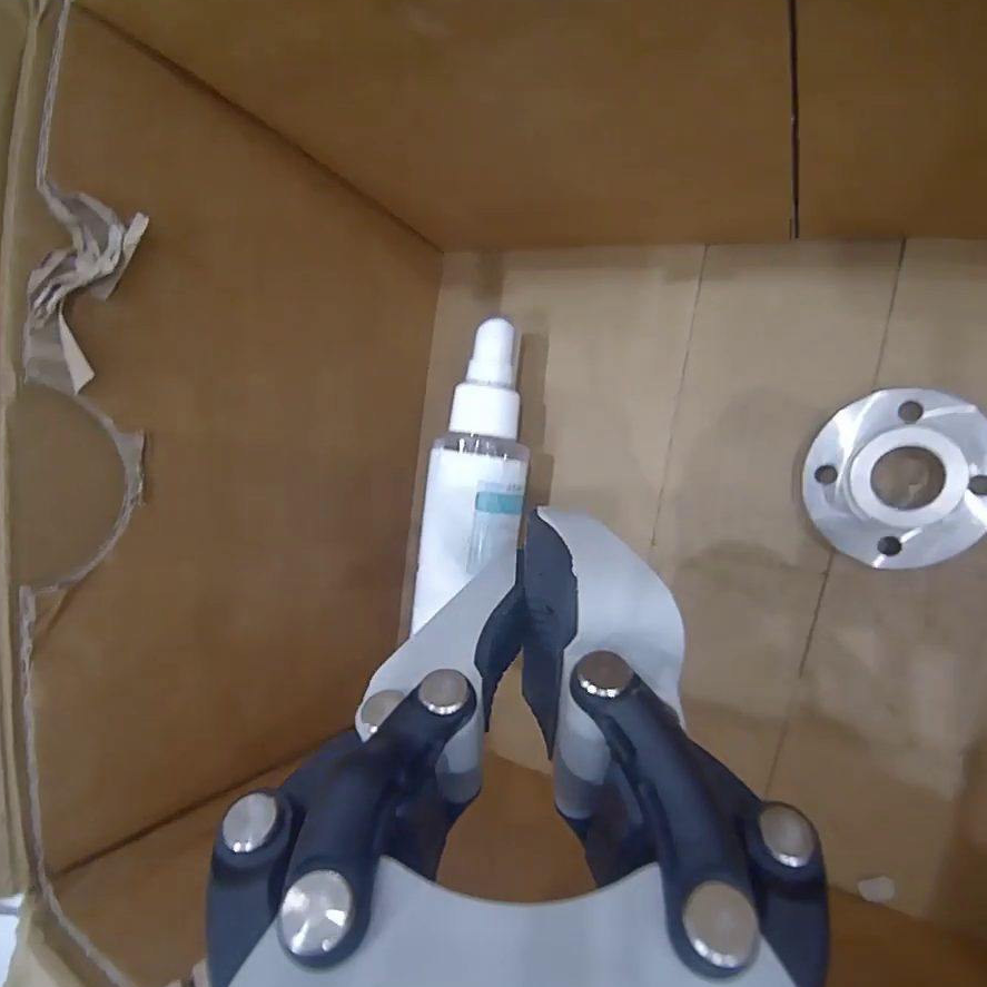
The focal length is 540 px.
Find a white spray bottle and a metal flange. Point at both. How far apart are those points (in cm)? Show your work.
White spray bottle: pixel (476, 475), depth: about 19.5 cm
Metal flange: pixel (905, 475), depth: about 16.1 cm
Offset in the image plane: about 13.7 cm
Depth offset = 19.5 - 16.1 = 3.4 cm
Distance = sqrt(offset in the image plane^2 + depth offset^2) = sqrt(13.7^2 + 3.4^2) = 14.1 cm
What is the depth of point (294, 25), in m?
0.112
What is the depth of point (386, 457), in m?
0.224
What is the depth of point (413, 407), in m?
0.233
